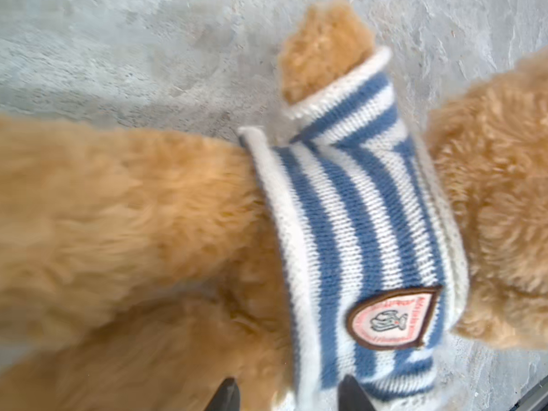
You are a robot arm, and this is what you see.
distance from camera to the blue-and-white striped shirt @ [358, 220]	11.6 centimeters
nearest to cam (the point at [358, 232]|the point at [215, 33])	The point at [358, 232]
the point at [283, 154] range from camera	12.8 centimeters
the point at [314, 47] depth	13.5 centimeters
the point at [320, 199] distance from viewpoint	11.5 centimeters
the blue-and-white striped shirt @ [358, 220] / the point at [358, 232] distance	0.5 centimeters
the point at [318, 184] camera distance	11.9 centimeters
estimated depth of the point at [371, 366]	12.5 centimeters
